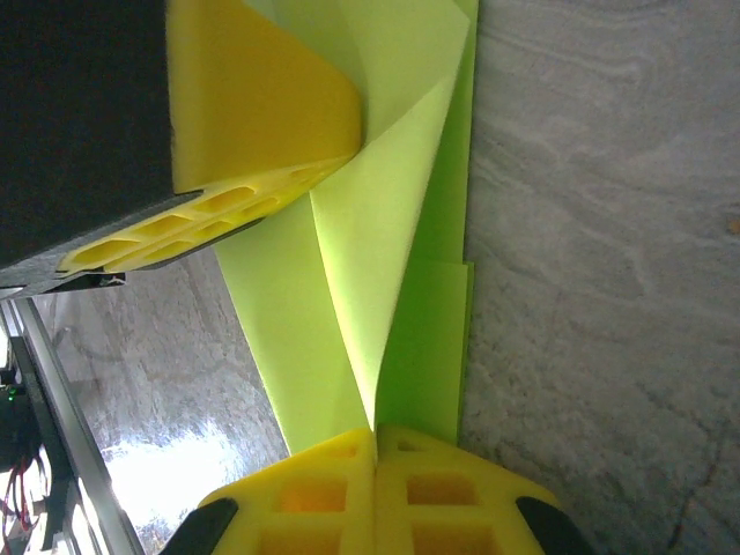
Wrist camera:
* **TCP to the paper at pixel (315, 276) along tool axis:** 0.036 m
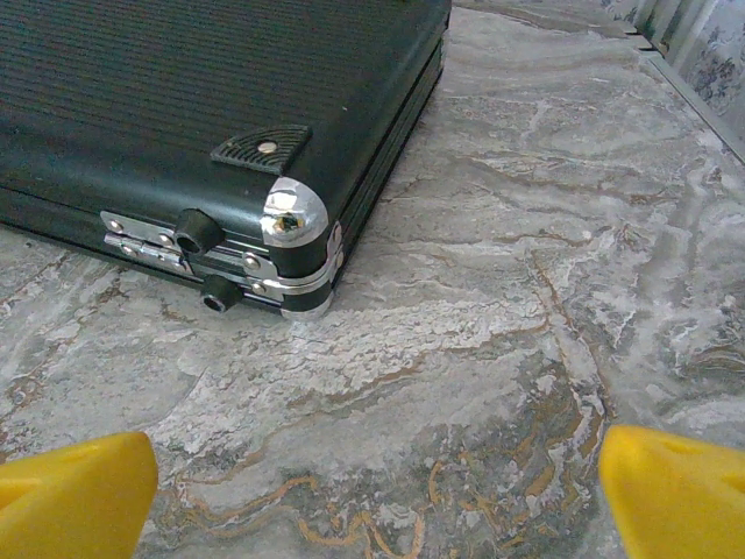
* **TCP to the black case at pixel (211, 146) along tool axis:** 0.083 m
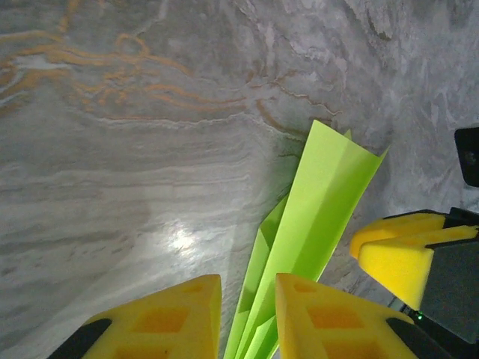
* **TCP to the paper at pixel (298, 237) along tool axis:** 0.066 m
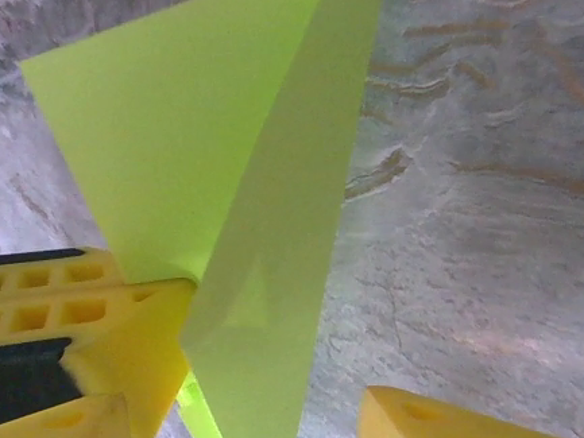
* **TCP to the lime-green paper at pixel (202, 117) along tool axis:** 0.043 m
